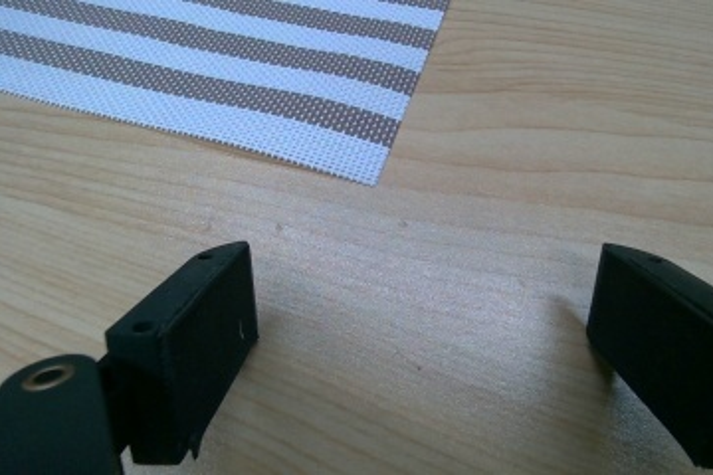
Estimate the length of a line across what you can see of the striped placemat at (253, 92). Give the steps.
True span ≈ 13.2 cm
Opposite edges: (8, 92), (410, 92)
Apparent span = 410 − 8 = 402 px
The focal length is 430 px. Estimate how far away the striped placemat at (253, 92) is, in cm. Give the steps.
Depth = focal length × true span ÷ apparent span = 430 × 13.2 ÷ 402 = 14.1 cm
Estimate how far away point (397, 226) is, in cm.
11.6
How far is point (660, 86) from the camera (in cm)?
14.2
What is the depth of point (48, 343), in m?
0.101
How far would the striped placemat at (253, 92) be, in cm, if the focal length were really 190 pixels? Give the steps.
Depth = focal length × true span ÷ apparent span = 190 × 13.2 ÷ 402 = 6.2 cm
